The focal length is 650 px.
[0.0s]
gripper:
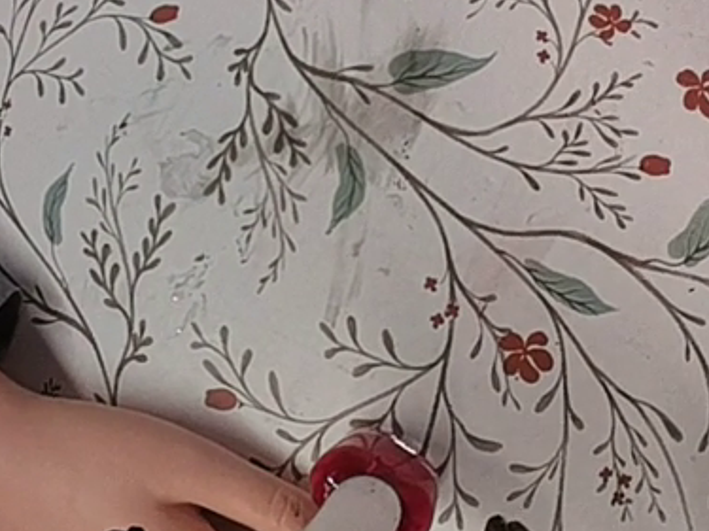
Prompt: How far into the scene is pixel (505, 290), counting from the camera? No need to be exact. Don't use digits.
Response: One hundred seventy-nine millimetres.

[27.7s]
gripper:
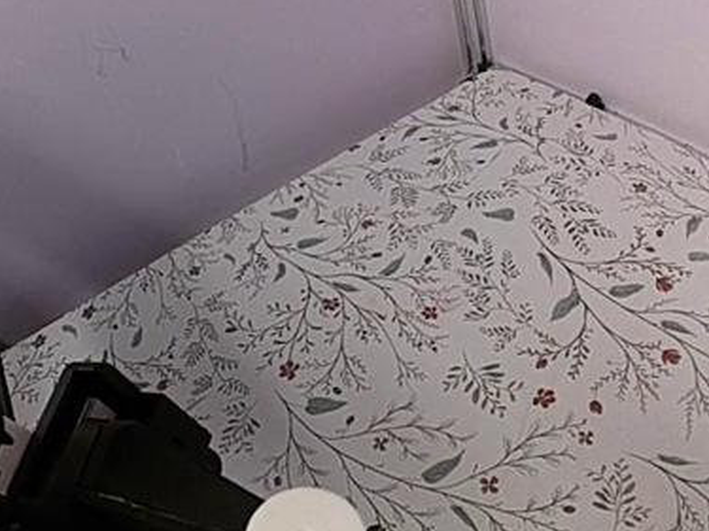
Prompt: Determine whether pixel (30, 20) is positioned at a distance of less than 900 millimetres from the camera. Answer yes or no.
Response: Yes.

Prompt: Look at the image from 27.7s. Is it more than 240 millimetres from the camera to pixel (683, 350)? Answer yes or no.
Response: Yes.

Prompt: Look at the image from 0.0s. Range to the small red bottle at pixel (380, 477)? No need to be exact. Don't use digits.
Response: One hundred forty millimetres.

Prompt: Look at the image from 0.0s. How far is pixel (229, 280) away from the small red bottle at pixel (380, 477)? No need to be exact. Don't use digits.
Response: Eighty-three millimetres.

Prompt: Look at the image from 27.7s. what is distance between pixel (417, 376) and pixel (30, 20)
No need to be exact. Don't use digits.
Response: Four hundred eighty-six millimetres.

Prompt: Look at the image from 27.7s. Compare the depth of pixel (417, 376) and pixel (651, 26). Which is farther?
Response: Pixel (651, 26).

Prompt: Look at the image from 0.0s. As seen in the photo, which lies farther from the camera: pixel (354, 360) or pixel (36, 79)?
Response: Pixel (36, 79).

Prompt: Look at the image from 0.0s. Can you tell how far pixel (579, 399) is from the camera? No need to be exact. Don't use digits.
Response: One hundred seventy-two millimetres.

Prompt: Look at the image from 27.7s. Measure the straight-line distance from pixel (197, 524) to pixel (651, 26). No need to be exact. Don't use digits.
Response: Six hundred fifty-two millimetres.

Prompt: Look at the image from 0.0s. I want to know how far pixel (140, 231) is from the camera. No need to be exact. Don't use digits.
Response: Two hundred two millimetres.

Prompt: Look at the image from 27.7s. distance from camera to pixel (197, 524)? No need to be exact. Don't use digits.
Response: One hundred twenty-five millimetres.

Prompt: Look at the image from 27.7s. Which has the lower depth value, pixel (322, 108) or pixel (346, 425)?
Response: Pixel (346, 425).

